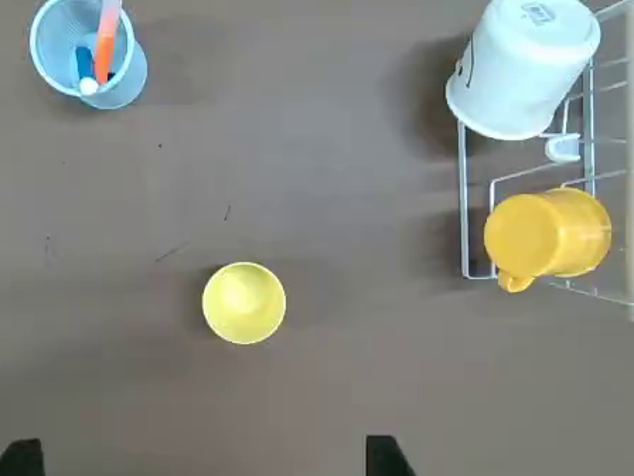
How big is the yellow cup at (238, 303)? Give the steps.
Physical span ≈ 7.9 cm
Edge pixels: (201, 303), (286, 303)
Apparent span = 286 − 201 = 85 px
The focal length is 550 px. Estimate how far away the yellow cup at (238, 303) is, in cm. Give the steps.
Distance = focal length × physical span ÷ apparent span = 550 × 7.9 ÷ 85 = 51.1 cm
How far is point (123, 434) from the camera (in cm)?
60.3
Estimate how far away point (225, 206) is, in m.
0.575
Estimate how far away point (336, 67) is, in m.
0.557
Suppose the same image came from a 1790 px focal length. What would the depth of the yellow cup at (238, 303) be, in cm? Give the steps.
Distance = focal length × physical span ÷ apparent span = 1790 × 7.9 ÷ 85 = 166.4 cm
